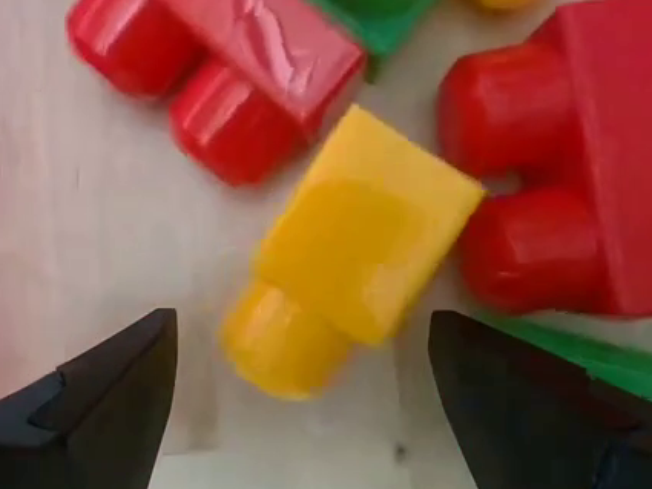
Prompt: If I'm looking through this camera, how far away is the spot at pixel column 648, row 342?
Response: Seen from the camera, the spot at pixel column 648, row 342 lies at a depth of 13.1 cm.

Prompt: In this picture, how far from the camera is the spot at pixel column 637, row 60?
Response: The camera's distance to the spot at pixel column 637, row 60 comes out to 10.3 cm.

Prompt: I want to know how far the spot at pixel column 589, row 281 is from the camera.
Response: The spot at pixel column 589, row 281 has a depth from the camera of 10.2 cm.

